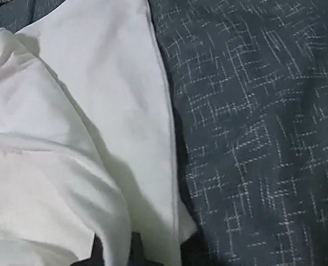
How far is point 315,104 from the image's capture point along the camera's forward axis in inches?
5.07

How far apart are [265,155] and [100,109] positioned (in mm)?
123

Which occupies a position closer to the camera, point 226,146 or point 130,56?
point 226,146

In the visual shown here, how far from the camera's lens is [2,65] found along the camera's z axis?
26.6 centimetres

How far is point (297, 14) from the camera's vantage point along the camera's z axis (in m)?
0.15

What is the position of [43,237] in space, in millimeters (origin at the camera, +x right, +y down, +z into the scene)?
(-95, 83, 183)

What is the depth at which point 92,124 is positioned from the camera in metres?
0.20

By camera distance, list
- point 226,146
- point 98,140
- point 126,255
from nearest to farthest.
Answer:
point 126,255
point 226,146
point 98,140

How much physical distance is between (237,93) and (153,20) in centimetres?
10.4

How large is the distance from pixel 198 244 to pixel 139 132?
0.08 m

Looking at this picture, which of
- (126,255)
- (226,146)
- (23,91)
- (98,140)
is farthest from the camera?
(23,91)

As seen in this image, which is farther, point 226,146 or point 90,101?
point 90,101

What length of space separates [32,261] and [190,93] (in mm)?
164

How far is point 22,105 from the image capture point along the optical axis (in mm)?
239

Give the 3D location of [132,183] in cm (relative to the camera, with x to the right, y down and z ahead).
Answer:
(-1.9, 3.0, 15.6)

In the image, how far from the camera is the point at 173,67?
0.606ft

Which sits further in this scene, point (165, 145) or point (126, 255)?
point (165, 145)

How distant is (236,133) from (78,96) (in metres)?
0.14

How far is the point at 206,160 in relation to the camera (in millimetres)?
148

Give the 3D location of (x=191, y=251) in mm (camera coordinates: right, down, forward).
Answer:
(16, 63, 133)

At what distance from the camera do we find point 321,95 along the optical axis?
0.422ft

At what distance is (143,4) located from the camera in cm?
22.2

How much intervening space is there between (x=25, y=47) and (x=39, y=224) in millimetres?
215
